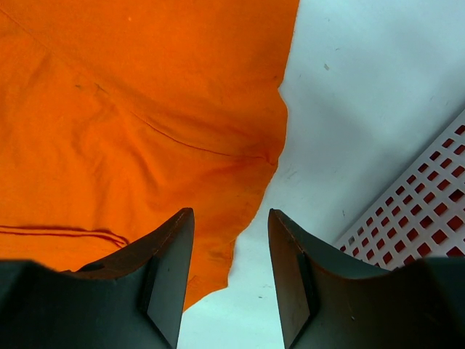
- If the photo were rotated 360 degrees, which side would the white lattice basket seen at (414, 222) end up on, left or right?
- right
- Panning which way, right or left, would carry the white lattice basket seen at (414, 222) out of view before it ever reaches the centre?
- left
